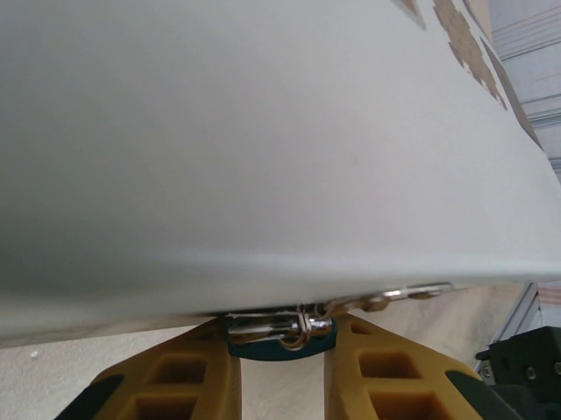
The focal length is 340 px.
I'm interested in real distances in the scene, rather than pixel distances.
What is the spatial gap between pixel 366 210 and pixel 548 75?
1.992ft

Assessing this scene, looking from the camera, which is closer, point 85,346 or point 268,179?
point 268,179

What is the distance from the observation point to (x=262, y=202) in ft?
0.198

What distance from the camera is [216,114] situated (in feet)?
0.199

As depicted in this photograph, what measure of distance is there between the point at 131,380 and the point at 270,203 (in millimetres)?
41

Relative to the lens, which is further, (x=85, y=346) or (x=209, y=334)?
(x=85, y=346)

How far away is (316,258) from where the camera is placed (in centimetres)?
6.3

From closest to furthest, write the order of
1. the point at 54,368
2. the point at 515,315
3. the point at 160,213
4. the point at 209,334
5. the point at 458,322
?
the point at 160,213
the point at 209,334
the point at 54,368
the point at 458,322
the point at 515,315

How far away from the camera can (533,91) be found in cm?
51.8

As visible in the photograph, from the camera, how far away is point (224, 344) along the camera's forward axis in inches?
2.87

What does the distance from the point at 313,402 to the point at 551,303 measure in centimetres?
57.0

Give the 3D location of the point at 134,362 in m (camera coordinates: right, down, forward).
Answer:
(-0.029, 0.031, 0.068)

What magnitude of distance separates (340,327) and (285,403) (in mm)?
150

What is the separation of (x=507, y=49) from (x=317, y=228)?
0.633 meters

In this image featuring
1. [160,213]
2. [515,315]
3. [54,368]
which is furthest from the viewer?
[515,315]

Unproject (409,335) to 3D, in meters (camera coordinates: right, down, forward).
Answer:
(0.115, 0.109, 0.297)

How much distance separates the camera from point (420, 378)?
64 mm

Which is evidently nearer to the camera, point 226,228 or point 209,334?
point 226,228

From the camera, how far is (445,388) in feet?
0.198

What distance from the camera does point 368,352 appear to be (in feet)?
0.231

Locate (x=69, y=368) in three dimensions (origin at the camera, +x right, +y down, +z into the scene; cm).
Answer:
(-7.9, 6.1, 13.0)

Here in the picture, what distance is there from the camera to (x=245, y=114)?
2.53 inches
